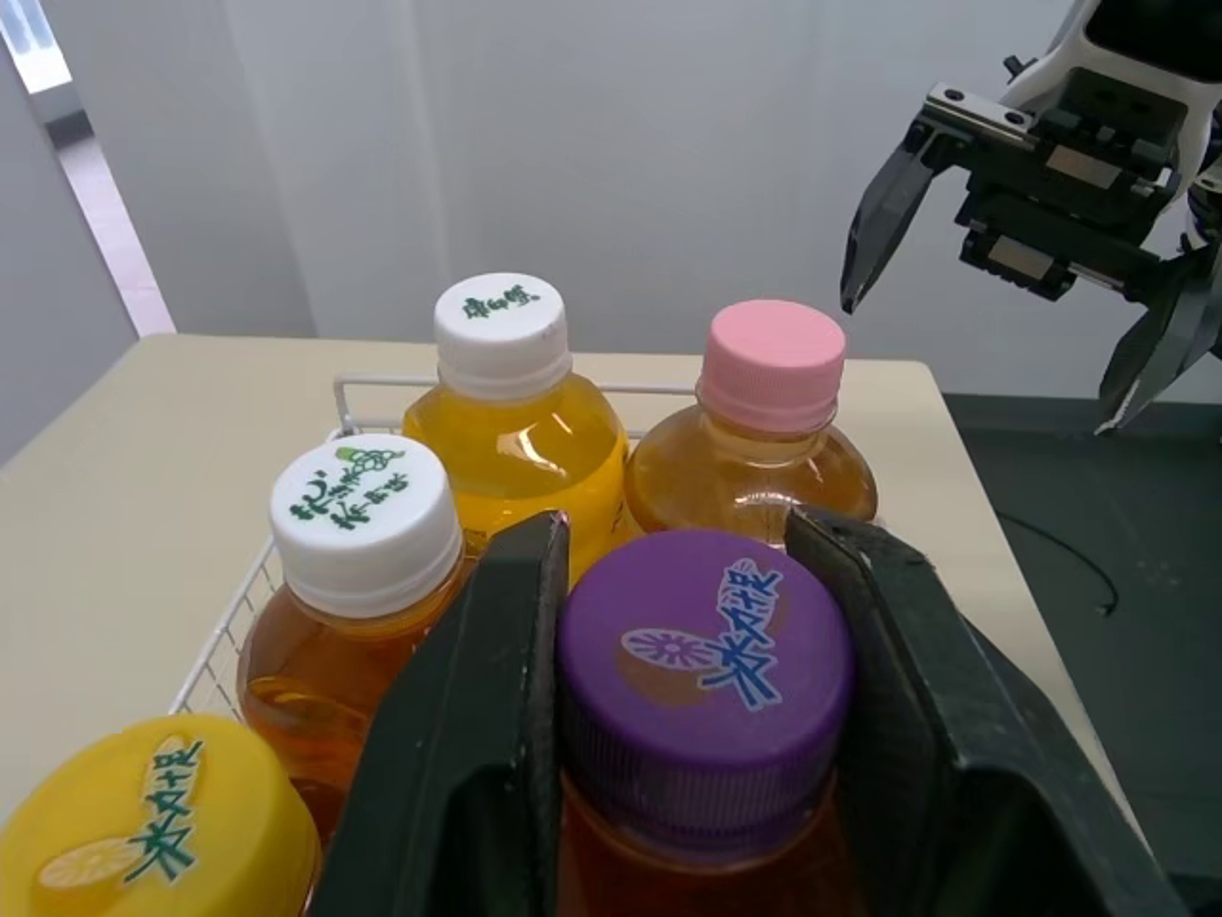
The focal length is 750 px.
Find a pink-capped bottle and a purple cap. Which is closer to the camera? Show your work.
Pink-capped bottle: at (757, 449), depth ≈ 15.2 cm
Purple cap: at (707, 654), depth ≈ 7.4 cm
Depths: 7.4 < 15.2
Closer to the camera: purple cap
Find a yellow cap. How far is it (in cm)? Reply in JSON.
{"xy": [176, 816], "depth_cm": 9.1}
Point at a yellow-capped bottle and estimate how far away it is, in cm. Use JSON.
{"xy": [527, 440], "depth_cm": 17.2}
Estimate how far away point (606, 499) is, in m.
0.173
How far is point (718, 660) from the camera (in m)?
0.074
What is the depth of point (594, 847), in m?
0.077
